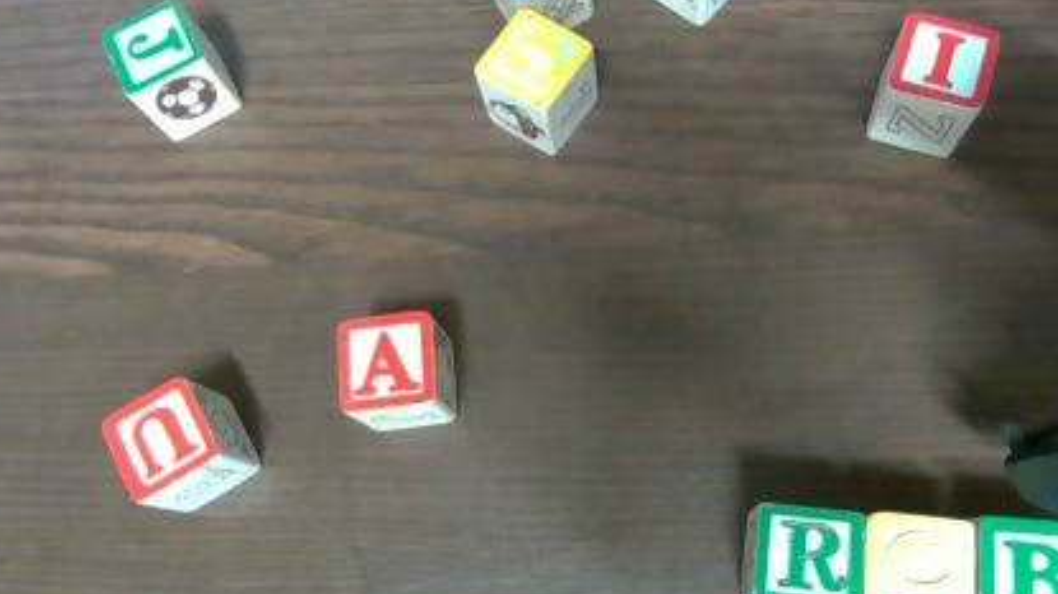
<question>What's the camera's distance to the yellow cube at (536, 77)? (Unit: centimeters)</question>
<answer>27.3</answer>
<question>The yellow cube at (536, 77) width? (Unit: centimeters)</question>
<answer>4.0</answer>
